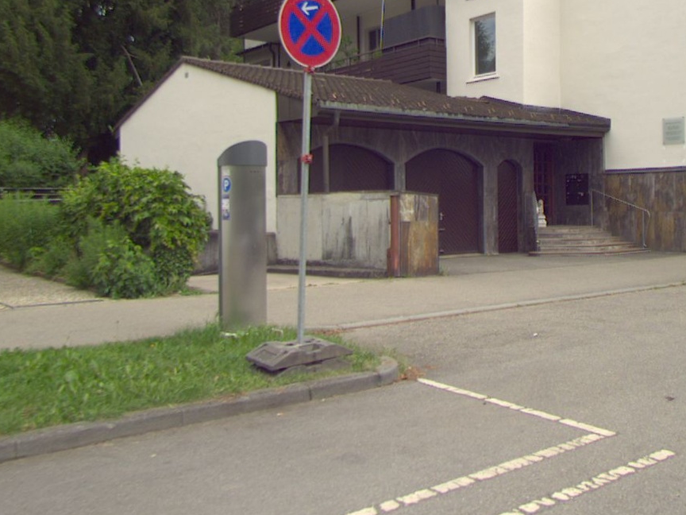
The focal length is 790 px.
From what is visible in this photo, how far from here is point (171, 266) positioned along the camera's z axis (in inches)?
435

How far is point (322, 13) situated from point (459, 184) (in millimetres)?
13170

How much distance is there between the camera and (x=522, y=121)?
696 inches

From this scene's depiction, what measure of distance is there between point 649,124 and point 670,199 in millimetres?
1930

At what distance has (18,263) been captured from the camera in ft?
47.0

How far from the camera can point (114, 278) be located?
10653 millimetres

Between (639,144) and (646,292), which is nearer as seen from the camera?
(646,292)

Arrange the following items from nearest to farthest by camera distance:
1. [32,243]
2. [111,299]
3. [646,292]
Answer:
1. [111,299]
2. [646,292]
3. [32,243]

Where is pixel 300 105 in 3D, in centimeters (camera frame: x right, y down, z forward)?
(-80, -281, 1511)

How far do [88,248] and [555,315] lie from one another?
20.4 ft

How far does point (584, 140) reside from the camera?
20297mm

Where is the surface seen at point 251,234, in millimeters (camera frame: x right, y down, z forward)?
(-1854, -460, 16483)

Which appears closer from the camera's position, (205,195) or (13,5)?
(205,195)

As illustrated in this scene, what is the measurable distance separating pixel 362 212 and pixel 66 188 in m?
5.29

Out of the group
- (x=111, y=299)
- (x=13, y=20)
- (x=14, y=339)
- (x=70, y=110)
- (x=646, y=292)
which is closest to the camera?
(x=14, y=339)

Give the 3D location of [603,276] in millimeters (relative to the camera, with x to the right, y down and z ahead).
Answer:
(4531, 342, 13398)

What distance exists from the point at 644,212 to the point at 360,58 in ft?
39.9

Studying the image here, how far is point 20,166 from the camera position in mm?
23617

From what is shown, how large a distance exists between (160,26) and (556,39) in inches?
523

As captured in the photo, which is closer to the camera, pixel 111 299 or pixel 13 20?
pixel 111 299

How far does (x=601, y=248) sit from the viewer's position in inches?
716

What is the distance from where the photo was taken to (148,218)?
11175mm

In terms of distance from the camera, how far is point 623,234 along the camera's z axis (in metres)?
19.3
